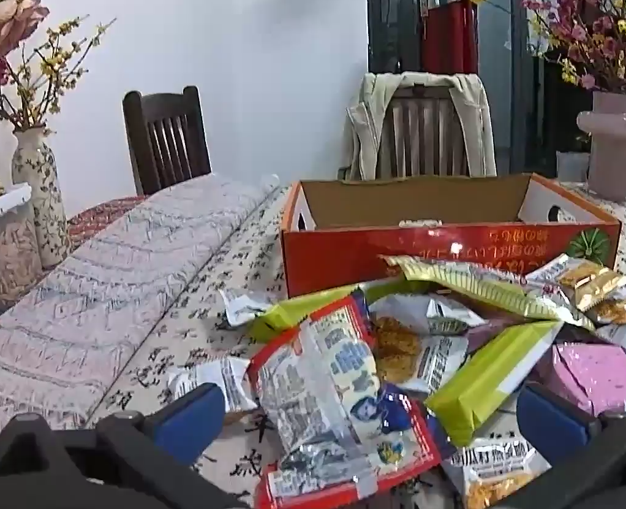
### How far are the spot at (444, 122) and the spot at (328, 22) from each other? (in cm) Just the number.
83.8

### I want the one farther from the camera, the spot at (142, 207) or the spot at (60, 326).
spot at (142, 207)

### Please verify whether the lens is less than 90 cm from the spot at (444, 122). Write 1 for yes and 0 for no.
0

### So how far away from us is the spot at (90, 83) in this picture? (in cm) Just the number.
82.5

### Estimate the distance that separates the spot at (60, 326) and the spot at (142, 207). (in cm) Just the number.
32.2

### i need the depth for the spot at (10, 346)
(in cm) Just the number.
34.6

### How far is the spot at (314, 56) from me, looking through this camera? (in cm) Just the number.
196.4

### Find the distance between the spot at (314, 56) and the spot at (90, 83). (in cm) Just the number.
134.5

